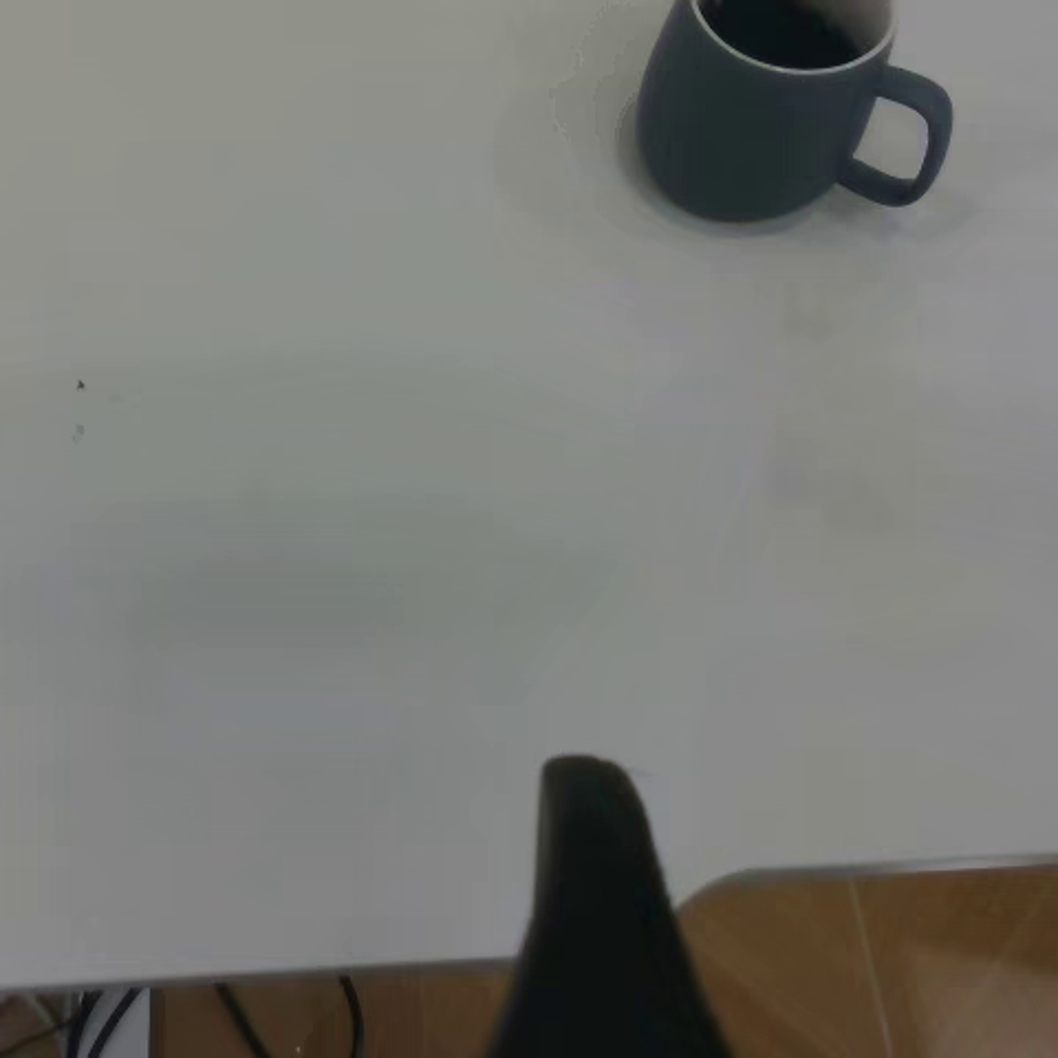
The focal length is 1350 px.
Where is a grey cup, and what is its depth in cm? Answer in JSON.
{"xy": [774, 111], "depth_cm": 51.7}
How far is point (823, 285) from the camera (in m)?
0.572
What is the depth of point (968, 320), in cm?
56.5
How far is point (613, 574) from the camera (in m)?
0.514
